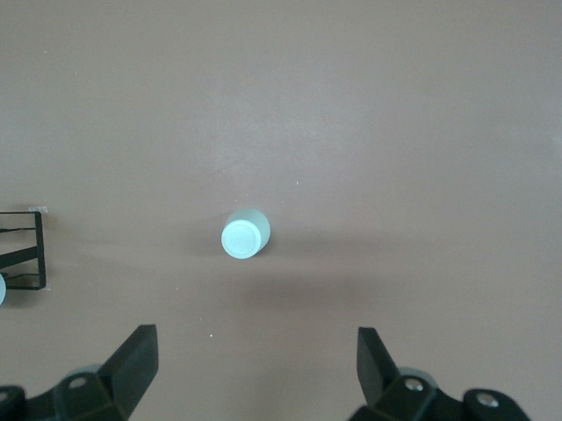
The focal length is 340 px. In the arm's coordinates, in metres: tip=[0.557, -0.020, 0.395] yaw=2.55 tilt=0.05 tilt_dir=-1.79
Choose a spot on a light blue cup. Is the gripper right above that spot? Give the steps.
Light blue cup: pixel (247, 232)
Going straight down, the gripper lands at: (278, 230)
Error right in the image ≈ -0.043 m
Error up in the image ≈ 0.008 m
Image right, in the arm's axes = (cos(yaw), sin(yaw)) = (cos(2.55), sin(2.55)) = (-0.830, 0.558)
Image up, in the arm's axes = (-sin(yaw), cos(yaw)) = (-0.558, -0.830)
Move = error right * image right + error up * image up = -0.043 * (-0.830, 0.558) + 0.008 * (-0.558, -0.830) = (0.031, -0.031) m
New position = tip + move = (0.557, -0.020) + (0.031, -0.031) = (0.588, -0.051) m
Distance to move = sqrt(0.031^2 + (-0.031)^2) = 0.044 m
Lined up (within 0.02 m)? 0.044 >= 0.02, so no
